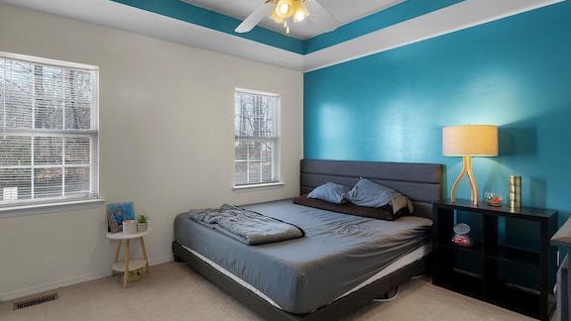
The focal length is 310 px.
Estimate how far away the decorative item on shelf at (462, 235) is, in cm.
280.9
